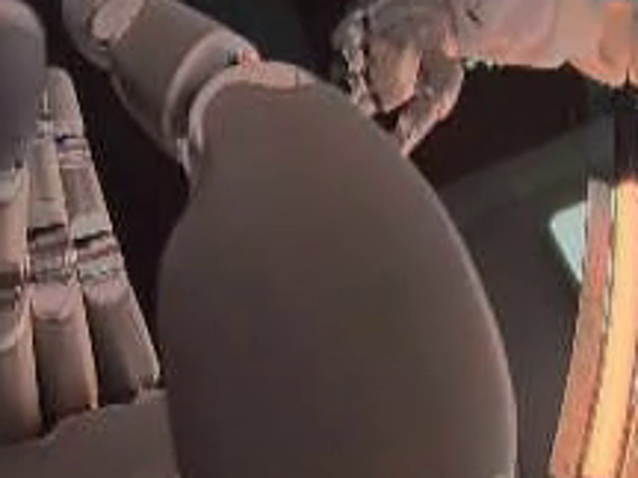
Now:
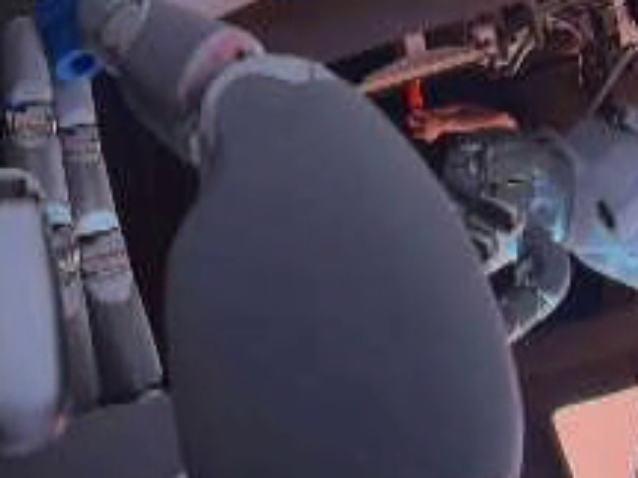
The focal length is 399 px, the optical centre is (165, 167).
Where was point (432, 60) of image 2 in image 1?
out of view
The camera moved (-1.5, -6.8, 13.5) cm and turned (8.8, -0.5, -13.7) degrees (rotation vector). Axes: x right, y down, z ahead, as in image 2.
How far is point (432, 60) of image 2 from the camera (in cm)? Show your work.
Match in image 1: out of view, so can't triangulate
Depth by eye: about 127.7 cm
